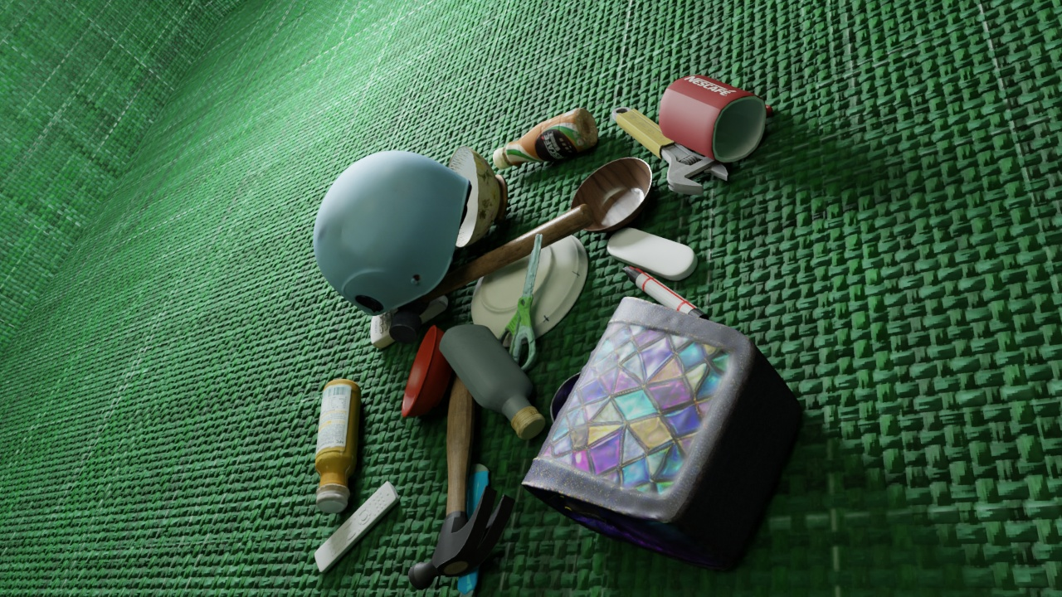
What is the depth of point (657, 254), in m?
0.897
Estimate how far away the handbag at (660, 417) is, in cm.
69.8
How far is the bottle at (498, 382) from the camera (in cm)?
88.4
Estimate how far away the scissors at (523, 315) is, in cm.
92.7
